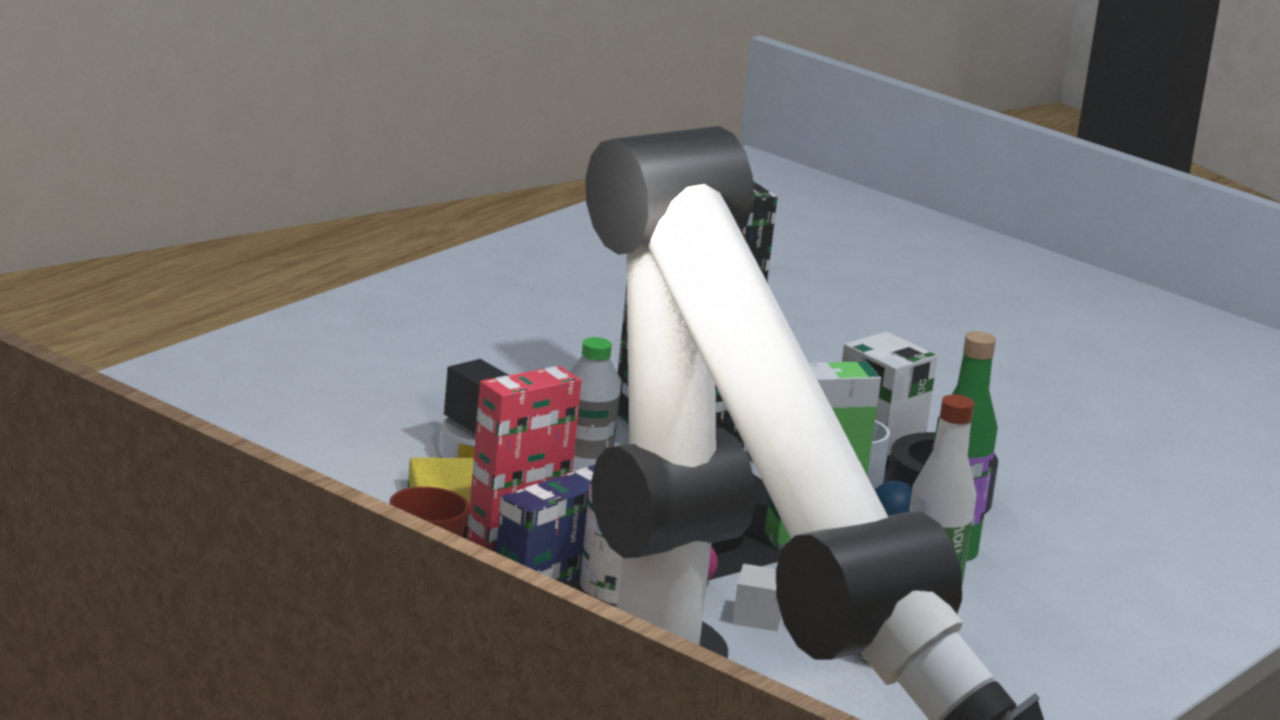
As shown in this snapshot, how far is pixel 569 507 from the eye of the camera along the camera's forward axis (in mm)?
3030

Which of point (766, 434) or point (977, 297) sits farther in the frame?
point (977, 297)

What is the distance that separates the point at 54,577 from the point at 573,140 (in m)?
3.487

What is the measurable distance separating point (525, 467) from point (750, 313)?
48.1 cm

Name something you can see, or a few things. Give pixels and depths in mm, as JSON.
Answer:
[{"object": "box", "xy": [520, 440], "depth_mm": 3045}, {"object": "cube", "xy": [757, 599], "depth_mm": 3009}]

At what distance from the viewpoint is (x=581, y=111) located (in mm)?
6361

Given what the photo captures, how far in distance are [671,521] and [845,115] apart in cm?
147.2

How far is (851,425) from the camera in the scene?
313.9 cm

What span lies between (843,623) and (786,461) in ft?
0.526

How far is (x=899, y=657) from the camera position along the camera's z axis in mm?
2478

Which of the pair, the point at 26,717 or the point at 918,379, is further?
the point at 918,379

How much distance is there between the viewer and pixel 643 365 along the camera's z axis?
278.9 centimetres

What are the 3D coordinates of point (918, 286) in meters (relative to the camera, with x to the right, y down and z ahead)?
(0.335, -0.089, 3.869)

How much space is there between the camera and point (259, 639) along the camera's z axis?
2.816 meters

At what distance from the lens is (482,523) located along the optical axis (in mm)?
3075

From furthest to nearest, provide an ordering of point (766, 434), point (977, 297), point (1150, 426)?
point (977, 297) > point (1150, 426) > point (766, 434)

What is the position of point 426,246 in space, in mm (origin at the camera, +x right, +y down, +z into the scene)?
(-400, -212, 6013)

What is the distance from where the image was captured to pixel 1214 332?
12.551 feet
